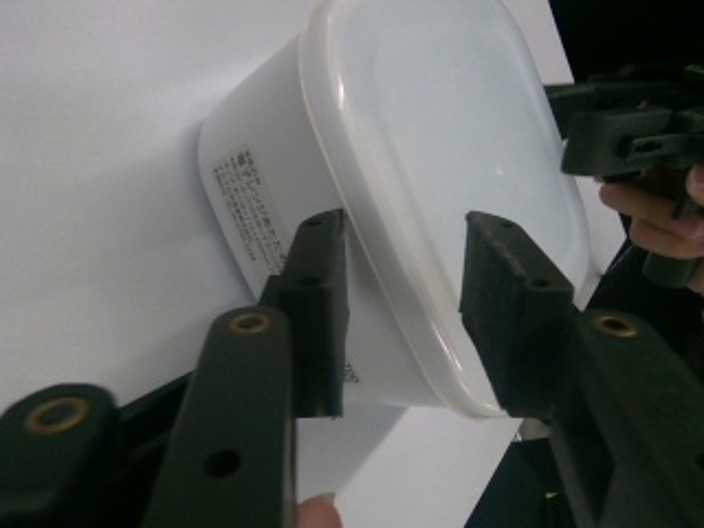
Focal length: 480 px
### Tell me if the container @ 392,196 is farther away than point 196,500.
Yes.

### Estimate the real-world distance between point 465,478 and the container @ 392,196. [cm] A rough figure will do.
16 centimetres

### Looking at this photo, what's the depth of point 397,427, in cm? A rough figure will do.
Roughly 18 centimetres from the viewpoint.

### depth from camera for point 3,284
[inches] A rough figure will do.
That's 4 inches.

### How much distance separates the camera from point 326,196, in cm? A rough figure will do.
I'd estimate 10 centimetres.

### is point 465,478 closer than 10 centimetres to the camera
No.

